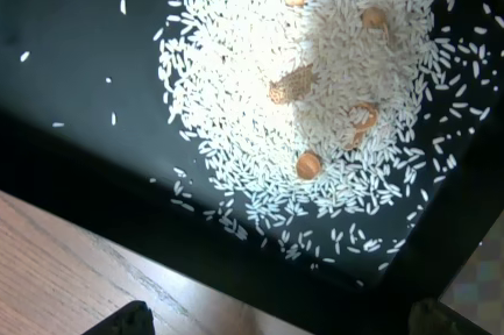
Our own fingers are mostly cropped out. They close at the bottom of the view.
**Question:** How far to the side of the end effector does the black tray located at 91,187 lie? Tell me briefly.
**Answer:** Best guess: 9.8 cm left.

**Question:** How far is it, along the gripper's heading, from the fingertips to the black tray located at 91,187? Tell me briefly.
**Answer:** The black tray located at 91,187 is 10.6 cm ahead.

